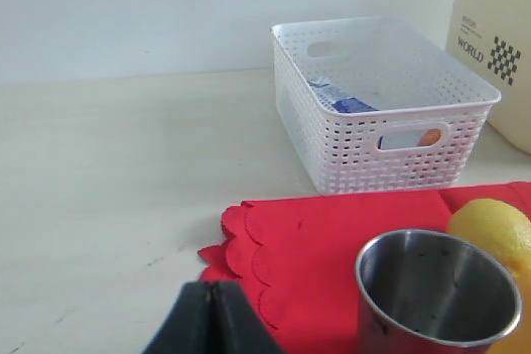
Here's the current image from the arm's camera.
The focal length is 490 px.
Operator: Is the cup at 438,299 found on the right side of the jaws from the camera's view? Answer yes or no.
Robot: Yes.
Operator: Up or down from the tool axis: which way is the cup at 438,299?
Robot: Down.
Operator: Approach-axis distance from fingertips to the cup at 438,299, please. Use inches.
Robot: ~5.8 in.
